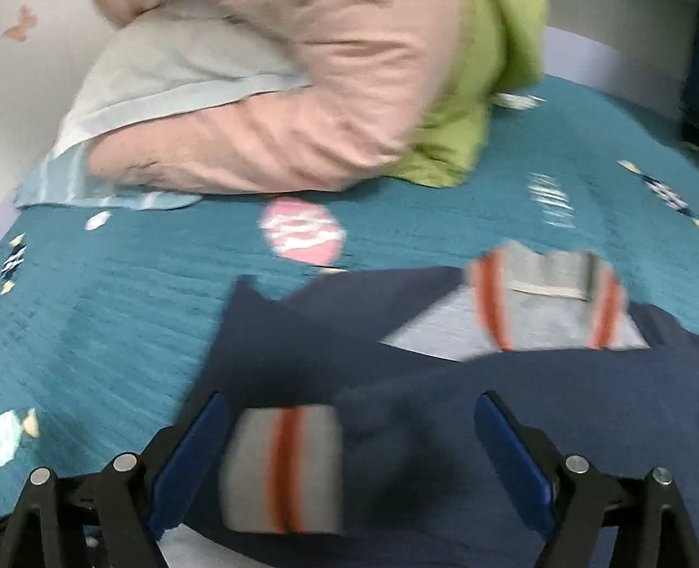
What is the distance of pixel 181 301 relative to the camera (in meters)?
0.298

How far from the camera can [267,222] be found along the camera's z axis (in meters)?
0.346

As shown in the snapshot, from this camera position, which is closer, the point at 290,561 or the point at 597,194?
the point at 290,561

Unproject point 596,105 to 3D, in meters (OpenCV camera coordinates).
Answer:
(0.534, -0.399, 0.517)

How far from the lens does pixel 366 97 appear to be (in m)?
0.253

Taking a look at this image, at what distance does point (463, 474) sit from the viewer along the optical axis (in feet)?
0.573

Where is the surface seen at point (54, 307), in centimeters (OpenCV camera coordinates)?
(-37.3, 2.3, 30.9)

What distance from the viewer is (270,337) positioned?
0.261m

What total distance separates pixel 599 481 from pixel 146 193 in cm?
50.6

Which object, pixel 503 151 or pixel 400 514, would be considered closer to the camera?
pixel 400 514

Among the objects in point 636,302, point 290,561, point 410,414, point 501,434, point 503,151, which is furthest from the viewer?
point 503,151

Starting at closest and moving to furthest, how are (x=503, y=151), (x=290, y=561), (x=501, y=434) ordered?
(x=501, y=434), (x=290, y=561), (x=503, y=151)

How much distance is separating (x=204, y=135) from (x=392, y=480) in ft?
1.154

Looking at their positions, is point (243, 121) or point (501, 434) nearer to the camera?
point (501, 434)

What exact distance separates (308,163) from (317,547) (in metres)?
0.301

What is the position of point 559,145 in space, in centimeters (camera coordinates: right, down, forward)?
(31.8, -21.6, 41.4)

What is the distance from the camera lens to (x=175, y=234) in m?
0.352

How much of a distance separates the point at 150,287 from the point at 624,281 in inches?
19.55

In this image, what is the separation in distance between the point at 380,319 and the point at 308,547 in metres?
0.175

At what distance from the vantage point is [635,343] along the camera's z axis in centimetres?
22.5

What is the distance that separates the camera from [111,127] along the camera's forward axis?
0.304 metres

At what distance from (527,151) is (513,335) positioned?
0.986 ft

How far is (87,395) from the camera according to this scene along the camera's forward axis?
244 mm
